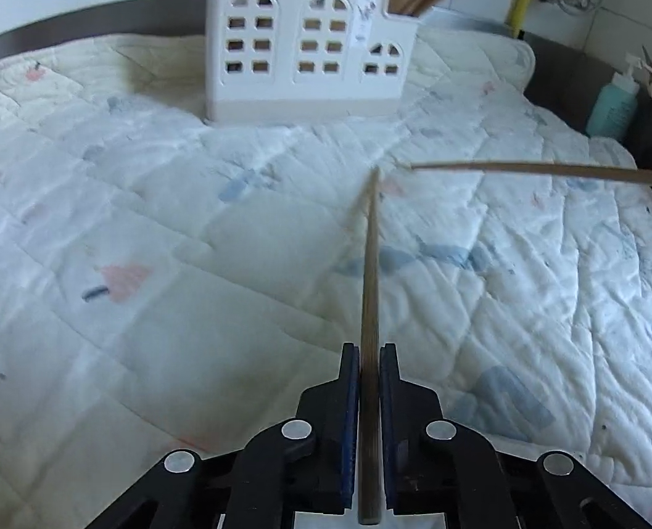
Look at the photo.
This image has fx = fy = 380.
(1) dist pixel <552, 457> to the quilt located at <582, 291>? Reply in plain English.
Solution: About 7.1 inches.
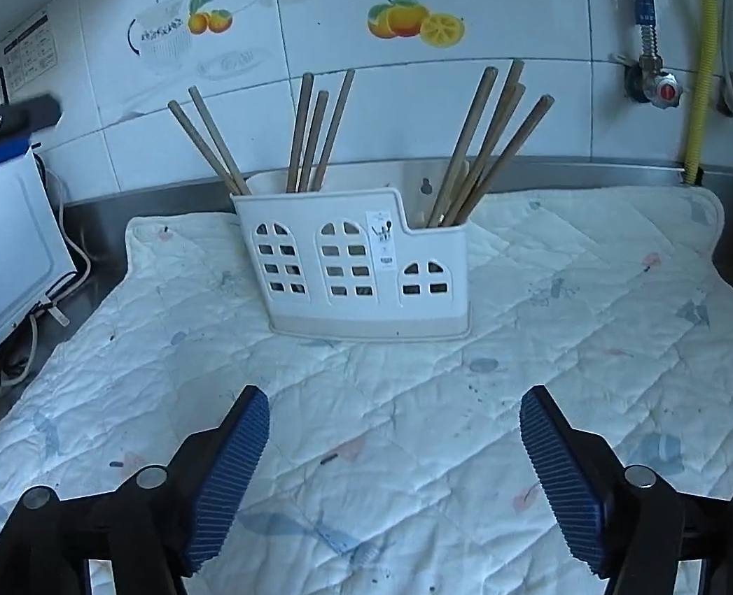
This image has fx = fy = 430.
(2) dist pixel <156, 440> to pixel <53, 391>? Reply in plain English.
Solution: About 7.1 inches.
